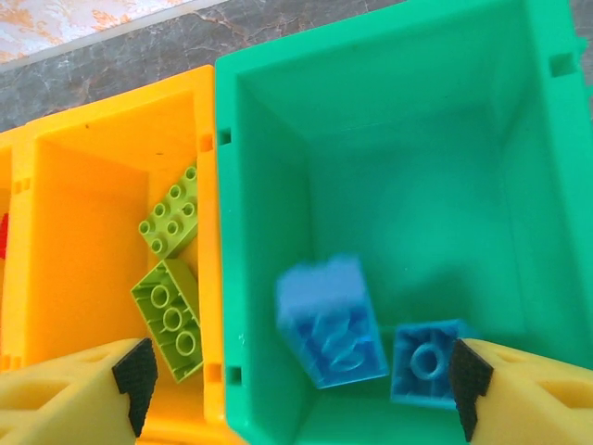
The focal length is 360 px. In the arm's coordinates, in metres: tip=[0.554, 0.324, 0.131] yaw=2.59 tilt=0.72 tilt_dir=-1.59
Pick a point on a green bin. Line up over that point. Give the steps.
Green bin: pixel (408, 120)
Going straight down, the gripper lands at: (358, 327)
Offset right in the picture ≈ 0.018 m
Offset up in the picture ≈ 0.098 m
Picture right, in the arm's axes = (cos(yaw), sin(yaw)) = (cos(2.59), sin(2.59)) = (-0.852, 0.524)
Picture up, in the arm's axes = (-sin(yaw), cos(yaw)) = (-0.524, -0.852)
Move = offset right × picture right + offset up × picture up = 0.018 × (-0.852, 0.524) + 0.098 × (-0.524, -0.852) = (-0.067, -0.074) m
New position = tip + move = (0.554, 0.324) + (-0.067, -0.074) = (0.487, 0.250) m
Distance to move = √((-0.067)² + (-0.074)²) = 0.100 m
Lined up before the move (within 0.02 m)? 0.100 ≥ 0.02, so no
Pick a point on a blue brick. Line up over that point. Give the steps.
Blue brick: pixel (329, 320)
Going straight down, the gripper lands at: (358, 327)
Offset right in the picture ≈ -0.010 m
Offset up in the picture ≈ 0.002 m
Picture right, in the arm's axes = (cos(yaw), sin(yaw)) = (cos(2.59), sin(2.59)) = (-0.852, 0.524)
Picture up, in the arm's axes = (-sin(yaw), cos(yaw)) = (-0.524, -0.852)
Move = offset right × picture right + offset up × picture up = -0.010 × (-0.852, 0.524) + 0.002 × (-0.524, -0.852) = (0.007, -0.007) m
New position = tip + move = (0.554, 0.324) + (0.007, -0.007) = (0.561, 0.317) m
Distance to move = √(0.007² + (-0.007)²) = 0.010 m
Lined up before the move (within 0.02 m)? 0.010 < 0.02, so yes
